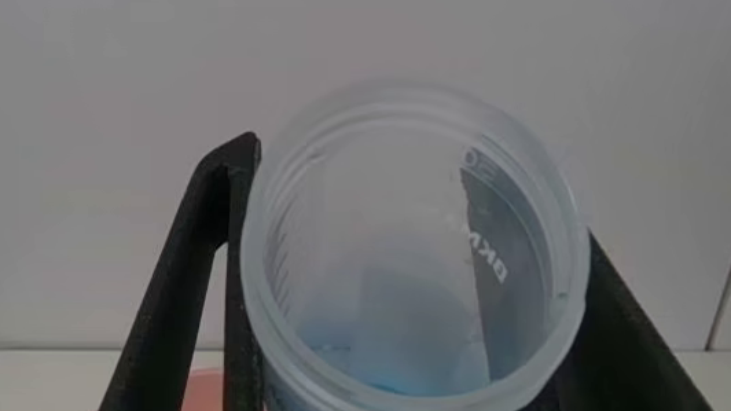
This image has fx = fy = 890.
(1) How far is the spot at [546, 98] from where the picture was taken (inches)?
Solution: Maybe 13.4 inches.
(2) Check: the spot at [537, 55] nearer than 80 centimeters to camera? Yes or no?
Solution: Yes
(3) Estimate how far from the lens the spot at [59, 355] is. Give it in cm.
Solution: It's roughly 46.5 centimeters from the lens.
